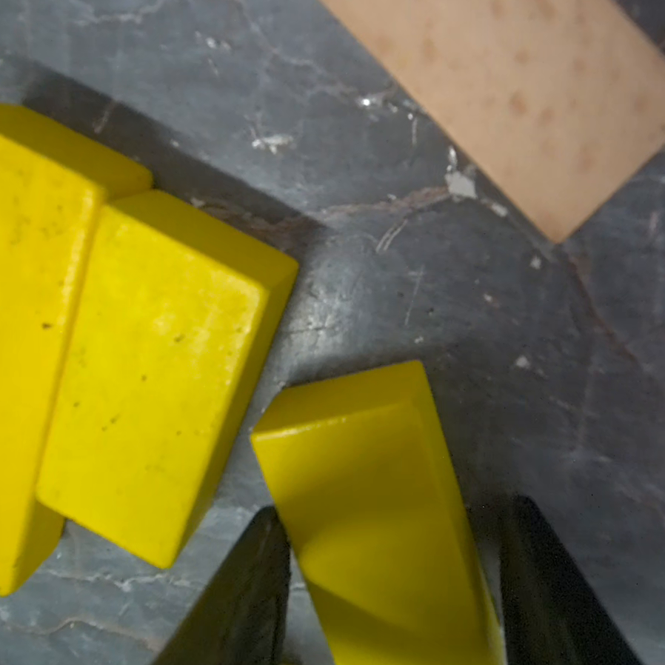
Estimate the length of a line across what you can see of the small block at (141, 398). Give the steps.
Real size ≈ 6.2 cm
Opposite edges: (93, 530), (210, 216)
Apparent size = √((210 − 93)² + (530 − 216)²) = 335 px
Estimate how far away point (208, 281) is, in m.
0.079
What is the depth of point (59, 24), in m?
0.088
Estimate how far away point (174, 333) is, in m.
0.082
